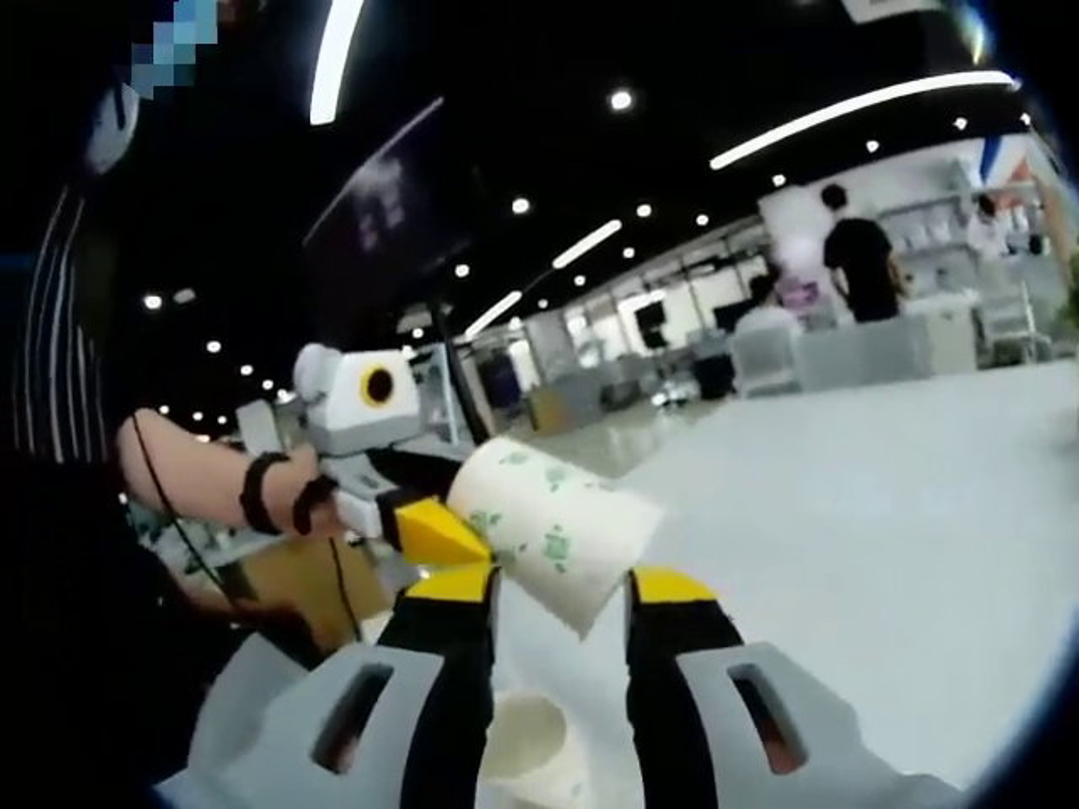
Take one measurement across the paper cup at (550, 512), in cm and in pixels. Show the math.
True span ≈ 5.7 cm
Edges: (508, 574), (581, 468)
Apparent span = √((581 − 508)² + (574 − 468)²) = 129 px
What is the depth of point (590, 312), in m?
5.888
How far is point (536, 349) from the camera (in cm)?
606.4
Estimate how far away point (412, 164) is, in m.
0.532
